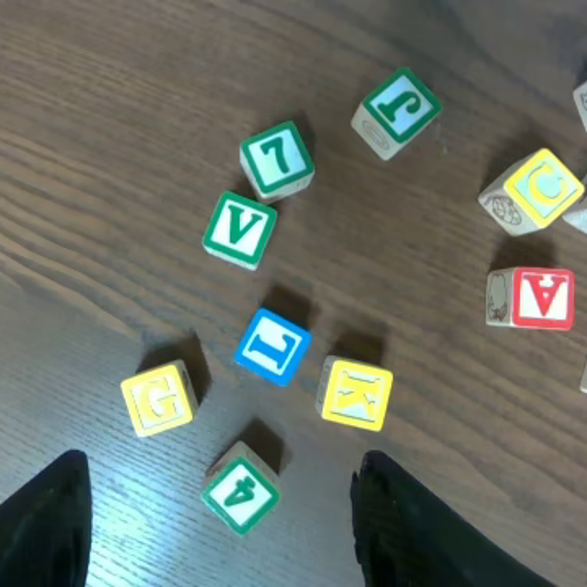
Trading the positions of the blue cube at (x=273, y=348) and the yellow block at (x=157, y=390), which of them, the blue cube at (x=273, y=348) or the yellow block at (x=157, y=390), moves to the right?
The yellow block.

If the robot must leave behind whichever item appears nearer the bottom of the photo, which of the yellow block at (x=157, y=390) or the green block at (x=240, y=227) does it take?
The green block.

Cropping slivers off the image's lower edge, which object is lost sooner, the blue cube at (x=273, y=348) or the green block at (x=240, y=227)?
The blue cube.

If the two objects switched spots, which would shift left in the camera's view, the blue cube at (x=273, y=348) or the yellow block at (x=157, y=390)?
The blue cube.

